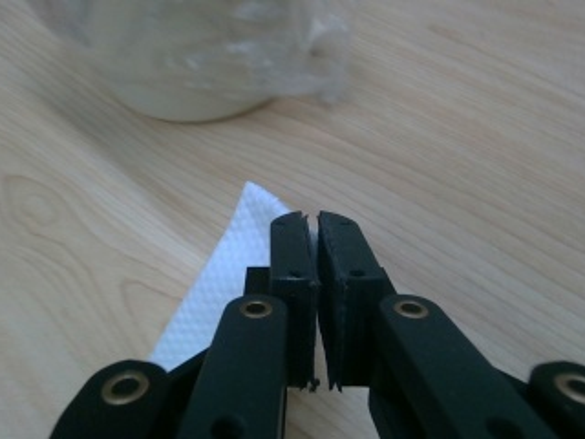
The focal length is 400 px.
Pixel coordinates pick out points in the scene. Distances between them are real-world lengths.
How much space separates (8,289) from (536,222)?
22.7cm

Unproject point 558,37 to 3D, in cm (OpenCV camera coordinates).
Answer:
(15.0, -10.3, 22.8)

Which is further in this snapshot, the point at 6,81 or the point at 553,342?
the point at 6,81

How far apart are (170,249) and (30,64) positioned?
17.8 cm

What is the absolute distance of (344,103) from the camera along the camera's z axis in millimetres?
212

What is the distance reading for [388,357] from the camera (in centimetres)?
6.7

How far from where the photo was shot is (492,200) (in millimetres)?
175

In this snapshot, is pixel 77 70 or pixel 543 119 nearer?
pixel 543 119

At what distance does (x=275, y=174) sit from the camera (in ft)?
0.622

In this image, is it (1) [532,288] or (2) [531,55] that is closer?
(1) [532,288]

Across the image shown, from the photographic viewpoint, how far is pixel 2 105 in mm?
229

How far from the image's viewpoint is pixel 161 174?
0.636 ft

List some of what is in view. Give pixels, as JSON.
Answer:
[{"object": "napkin", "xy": [218, 293]}]

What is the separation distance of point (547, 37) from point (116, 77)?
235 millimetres

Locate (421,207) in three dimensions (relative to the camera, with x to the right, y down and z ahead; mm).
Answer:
(56, -5, 175)

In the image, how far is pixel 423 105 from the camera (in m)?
0.207

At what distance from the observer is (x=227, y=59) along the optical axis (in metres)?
0.173

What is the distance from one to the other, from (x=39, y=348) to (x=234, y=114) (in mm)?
139
